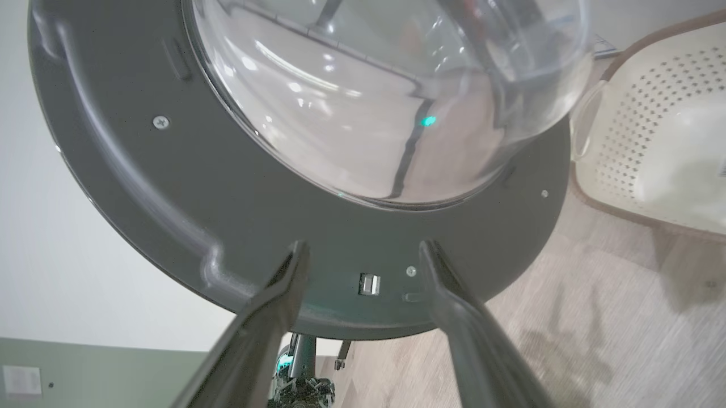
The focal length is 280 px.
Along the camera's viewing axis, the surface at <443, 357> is 30.7 in out.
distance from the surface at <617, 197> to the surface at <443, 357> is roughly 22.5 in
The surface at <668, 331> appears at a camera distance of 15.1 in.
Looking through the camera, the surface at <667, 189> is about 16.7 in away.
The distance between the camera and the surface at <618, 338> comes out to 17.3 in.
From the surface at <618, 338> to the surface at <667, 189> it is 10.0 in.
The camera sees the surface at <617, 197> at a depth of 17.5 in.
